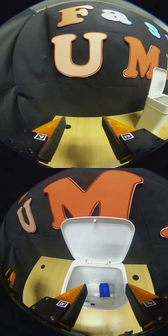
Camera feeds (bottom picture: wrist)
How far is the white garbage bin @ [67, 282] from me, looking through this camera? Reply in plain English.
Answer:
Estimated at 9.6 inches.
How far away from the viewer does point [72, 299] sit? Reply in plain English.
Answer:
It's 3.5 inches away.
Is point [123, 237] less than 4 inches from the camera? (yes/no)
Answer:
No
